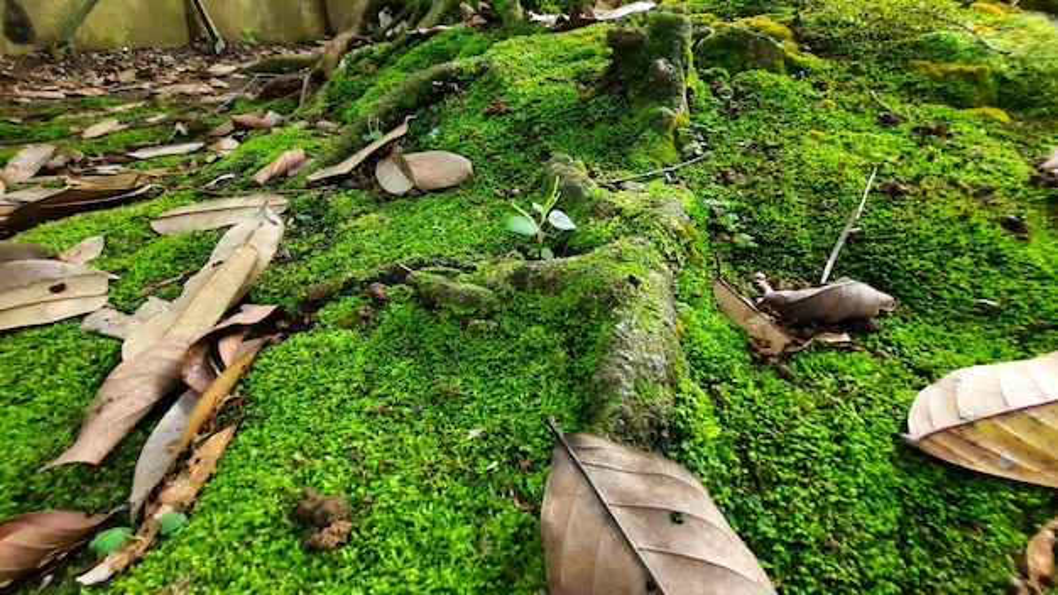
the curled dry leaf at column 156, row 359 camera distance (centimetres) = 46
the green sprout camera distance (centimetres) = 56
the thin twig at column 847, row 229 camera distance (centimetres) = 56
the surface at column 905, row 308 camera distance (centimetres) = 50
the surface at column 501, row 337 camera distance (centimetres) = 47
